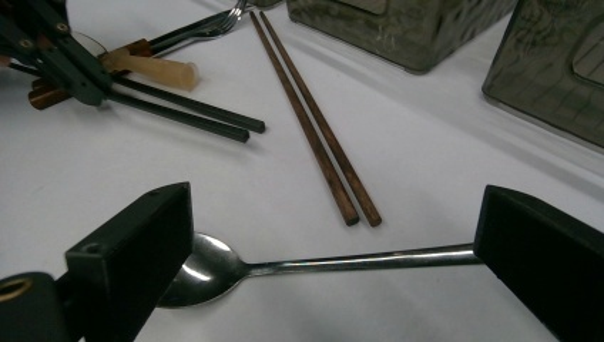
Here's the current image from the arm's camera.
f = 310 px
Query: Under 4 inches from the camera, the spot at (385, 121)? (Y/N)
Result: N.
Query: Need the closer of the spot at (517, 94) and the spot at (549, 17) to the camera.
Result: Pretty sure it's the spot at (549, 17).
Query: how far is the spot at (193, 164) from the spot at (496, 289) in real life
[inches]
Result: Around 6.5 inches, point to point.
Query: Looking at this photo, would you say the spot at (193, 164) is nearer to the camera than the spot at (167, 57)? (Y/N)
Result: Y.
Query: For this image, determine the depth of the spot at (385, 173). [inches]
Result: Maybe 6.5 inches.
Query: Does the gap between the lens and the spot at (496, 289) exceed 10 inches? (Y/N)
Result: N.
Query: What distance separates the spot at (549, 17) from the spot at (517, 94)? [inches]
Result: Just about 1.6 inches.
Query: Using depth, how far is the spot at (385, 121) from the spot at (385, 173)? [inches]
Result: About 1.6 inches.
